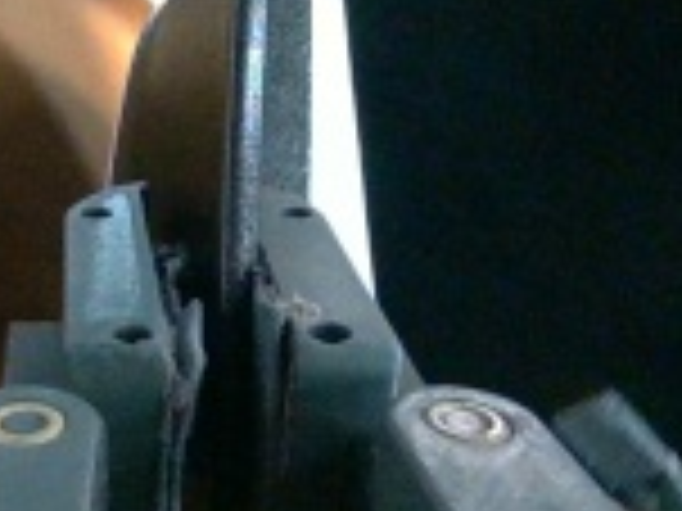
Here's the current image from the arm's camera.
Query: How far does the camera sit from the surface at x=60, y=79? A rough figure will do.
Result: 24 centimeters
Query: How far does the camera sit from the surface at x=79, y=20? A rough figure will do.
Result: 25 centimeters
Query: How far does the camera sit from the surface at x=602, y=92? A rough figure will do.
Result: 117 centimeters
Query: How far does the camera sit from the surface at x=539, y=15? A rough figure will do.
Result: 122 centimeters
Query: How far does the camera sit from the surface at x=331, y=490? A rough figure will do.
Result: 9 centimeters
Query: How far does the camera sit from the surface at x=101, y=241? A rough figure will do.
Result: 10 centimeters
